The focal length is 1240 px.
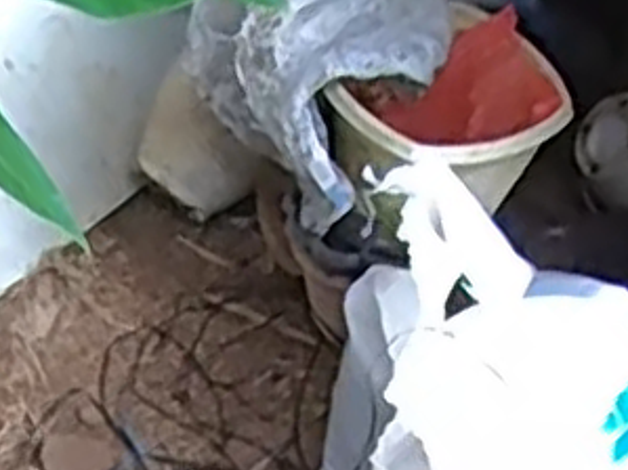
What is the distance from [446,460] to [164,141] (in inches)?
29.22

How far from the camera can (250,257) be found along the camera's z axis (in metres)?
1.513

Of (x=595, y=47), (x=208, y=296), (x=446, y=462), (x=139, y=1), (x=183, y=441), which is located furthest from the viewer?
(x=595, y=47)

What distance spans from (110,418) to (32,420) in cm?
8.3

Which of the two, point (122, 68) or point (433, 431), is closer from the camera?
point (433, 431)

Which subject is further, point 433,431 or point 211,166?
point 211,166

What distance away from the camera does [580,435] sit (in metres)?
0.934

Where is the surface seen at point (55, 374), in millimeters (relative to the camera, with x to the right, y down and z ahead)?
(-283, 153, 1348)

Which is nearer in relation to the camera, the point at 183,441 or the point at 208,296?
the point at 183,441

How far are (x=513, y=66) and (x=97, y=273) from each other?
57.5cm

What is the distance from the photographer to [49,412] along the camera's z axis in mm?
1304

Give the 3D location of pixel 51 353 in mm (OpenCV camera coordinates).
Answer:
(-293, 132, 1374)

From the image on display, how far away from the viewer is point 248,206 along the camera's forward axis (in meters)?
1.565

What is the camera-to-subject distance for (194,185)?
4.890 feet

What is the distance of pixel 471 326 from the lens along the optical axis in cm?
86.0

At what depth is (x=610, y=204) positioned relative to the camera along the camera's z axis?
136.3cm

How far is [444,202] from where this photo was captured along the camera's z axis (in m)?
0.883

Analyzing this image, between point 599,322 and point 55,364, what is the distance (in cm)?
63.7

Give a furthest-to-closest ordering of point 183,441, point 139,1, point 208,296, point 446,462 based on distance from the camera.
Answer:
point 208,296
point 183,441
point 446,462
point 139,1

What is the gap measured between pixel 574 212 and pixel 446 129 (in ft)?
0.956

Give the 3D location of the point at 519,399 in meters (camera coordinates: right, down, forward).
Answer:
(0.144, 0.116, 0.869)

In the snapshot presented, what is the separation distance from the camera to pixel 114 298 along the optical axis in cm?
145.3

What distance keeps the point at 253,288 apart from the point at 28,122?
334mm
